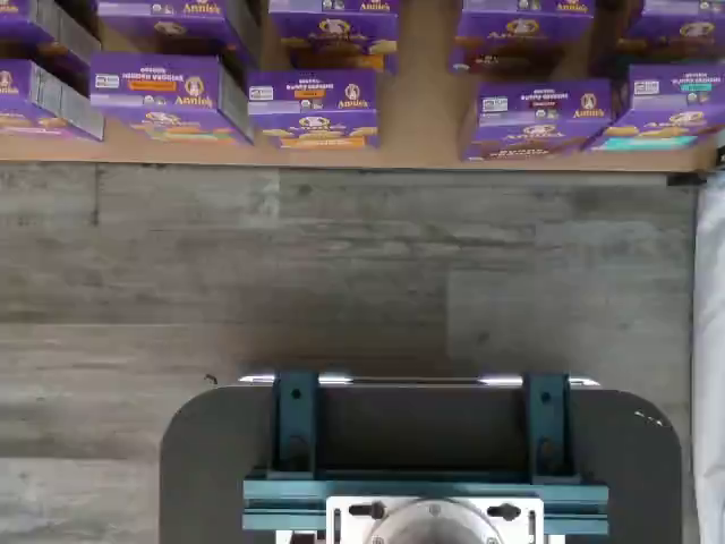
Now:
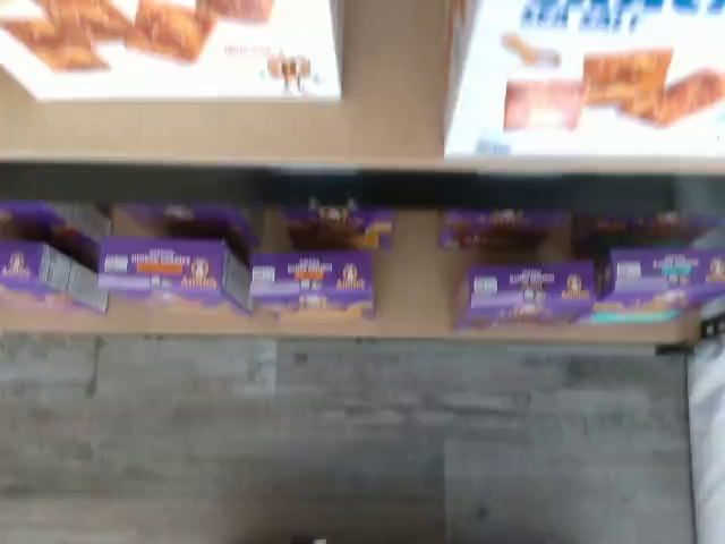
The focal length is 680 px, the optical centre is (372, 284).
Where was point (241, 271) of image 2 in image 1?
[238, 95]
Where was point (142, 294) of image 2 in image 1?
[136, 114]
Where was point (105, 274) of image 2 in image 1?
[97, 93]
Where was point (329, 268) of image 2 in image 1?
[330, 87]
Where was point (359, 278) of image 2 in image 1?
[362, 98]
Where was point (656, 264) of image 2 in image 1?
[676, 81]
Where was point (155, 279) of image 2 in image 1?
[148, 98]
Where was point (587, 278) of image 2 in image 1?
[602, 97]
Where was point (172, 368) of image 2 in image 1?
[175, 199]
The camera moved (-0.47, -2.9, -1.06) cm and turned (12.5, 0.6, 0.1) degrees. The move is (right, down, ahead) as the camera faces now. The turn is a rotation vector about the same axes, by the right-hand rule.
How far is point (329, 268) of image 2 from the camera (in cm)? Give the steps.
In image 1: (330, 87)
Lens distortion: small
With the camera's turn undone = (330, 87) rotated by (-12.5, -0.6, -0.1) degrees = (324, 241)
Disparity in y = 241 - 268 = -27 px
Pixels from centre = 241 - 284 = -43 px
Depth = (focal length * move down - pixels from centre * move ahead) / disparity = (680 * (-2.9) - (-43) * (-1.06)) / (-27) = (-1972 - 45.58) / (-27) = -2017.58 / (-27) = 74.7 cm
